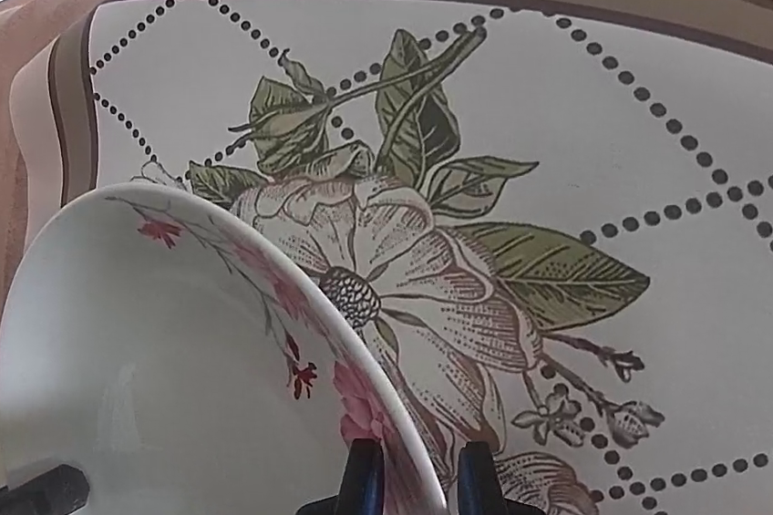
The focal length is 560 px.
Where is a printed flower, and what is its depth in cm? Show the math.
Location: (424, 301)
Opposite edges: (314, 179), (501, 408)
Apparent size = √((501 - 314)² + (408 - 179)²) = 296 px
True size ≈ 7.6 cm
Depth = focal length · true size / apparent size = 560 · 7.6 / 296 = 14.4 cm
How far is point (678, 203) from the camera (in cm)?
10.7
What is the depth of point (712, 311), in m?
0.106
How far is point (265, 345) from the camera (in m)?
0.148
